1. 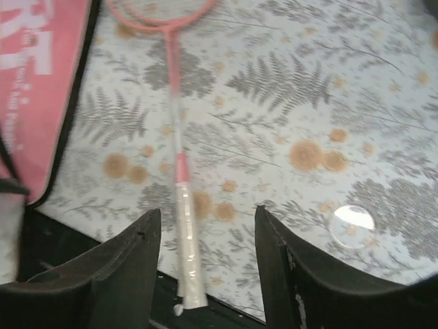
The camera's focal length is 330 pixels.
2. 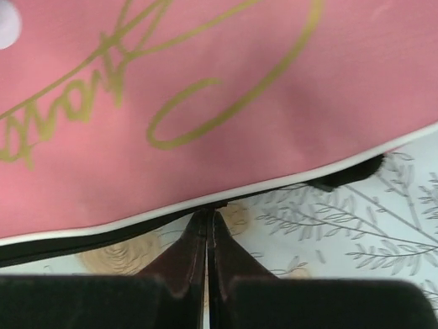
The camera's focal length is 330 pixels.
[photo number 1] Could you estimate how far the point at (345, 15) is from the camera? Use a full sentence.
The point at (345, 15) has a depth from the camera of 51.7 cm.
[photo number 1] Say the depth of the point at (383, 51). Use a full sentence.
The camera is separated from the point at (383, 51) by 49.7 cm.
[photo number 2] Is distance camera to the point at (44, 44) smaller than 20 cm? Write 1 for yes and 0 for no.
1
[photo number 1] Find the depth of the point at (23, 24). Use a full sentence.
The distance between the lens and the point at (23, 24) is 58.9 cm.
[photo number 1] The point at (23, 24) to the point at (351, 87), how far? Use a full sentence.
The point at (23, 24) and the point at (351, 87) are 57.3 cm apart.
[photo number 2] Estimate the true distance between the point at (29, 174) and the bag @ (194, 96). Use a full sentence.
The real-world distance between the point at (29, 174) and the bag @ (194, 96) is approximately 6.9 cm.
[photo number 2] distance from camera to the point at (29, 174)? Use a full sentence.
The camera sees the point at (29, 174) at a depth of 12.2 cm.
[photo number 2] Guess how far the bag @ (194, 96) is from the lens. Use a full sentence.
The depth of the bag @ (194, 96) is 11.2 cm.
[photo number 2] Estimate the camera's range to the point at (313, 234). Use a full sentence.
Measured from the camera, the point at (313, 234) is 14.9 cm away.
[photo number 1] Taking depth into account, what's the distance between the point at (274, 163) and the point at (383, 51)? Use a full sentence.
Measured in 3D, the distance from the point at (274, 163) to the point at (383, 51) is 23.3 cm.
